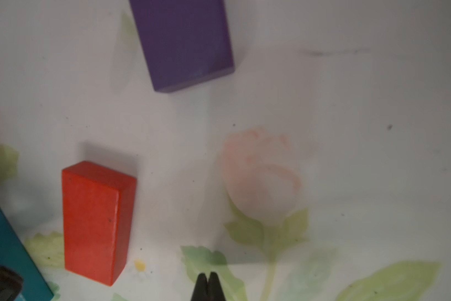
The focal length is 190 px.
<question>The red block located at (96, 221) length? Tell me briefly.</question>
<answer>Best guess, 59 millimeters.</answer>
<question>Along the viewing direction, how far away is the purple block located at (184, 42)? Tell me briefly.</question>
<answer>59 millimeters or so.</answer>
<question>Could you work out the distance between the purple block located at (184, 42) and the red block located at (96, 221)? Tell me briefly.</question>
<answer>Roughly 82 millimeters in a straight line.</answer>
